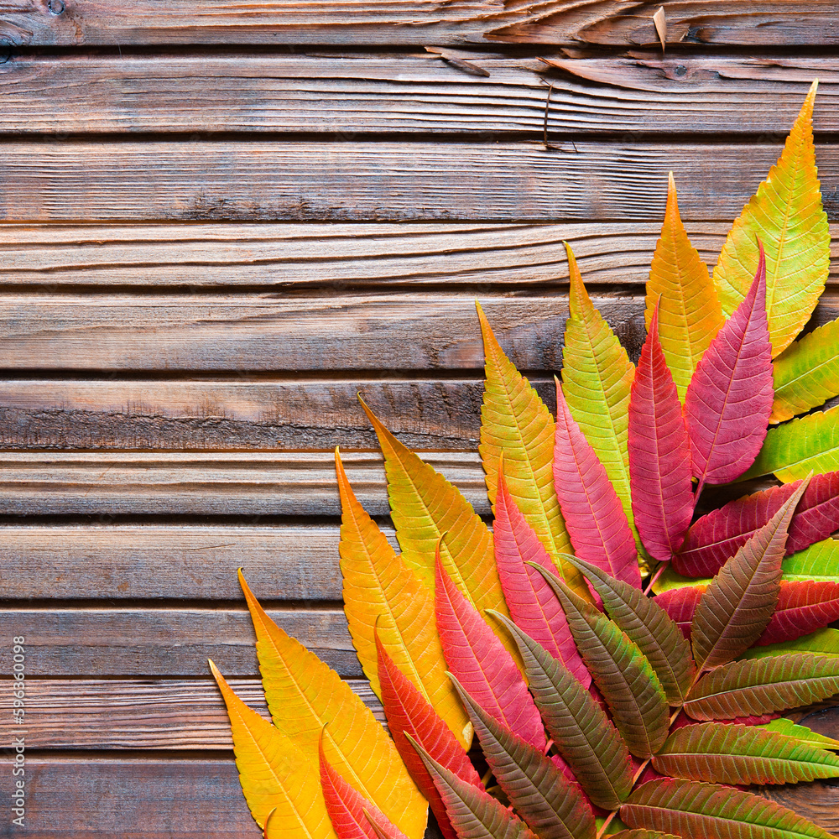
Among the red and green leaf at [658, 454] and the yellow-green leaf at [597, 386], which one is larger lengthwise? the yellow-green leaf
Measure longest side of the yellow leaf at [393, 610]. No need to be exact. 104 mm
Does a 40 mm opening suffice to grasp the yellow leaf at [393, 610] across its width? yes
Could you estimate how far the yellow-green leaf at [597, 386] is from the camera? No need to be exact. 247 mm
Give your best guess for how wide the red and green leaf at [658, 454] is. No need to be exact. 18 mm
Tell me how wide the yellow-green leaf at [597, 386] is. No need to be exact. 23 mm
